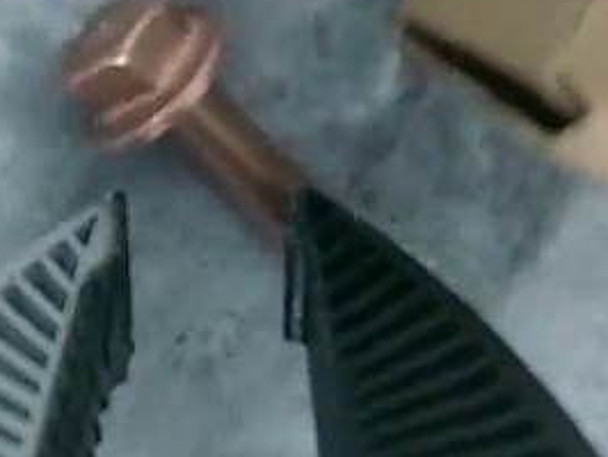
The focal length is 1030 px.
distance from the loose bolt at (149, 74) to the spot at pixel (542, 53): 4.6 centimeters.
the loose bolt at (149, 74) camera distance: 12.0 centimeters.
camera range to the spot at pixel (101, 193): 13.2 centimeters.
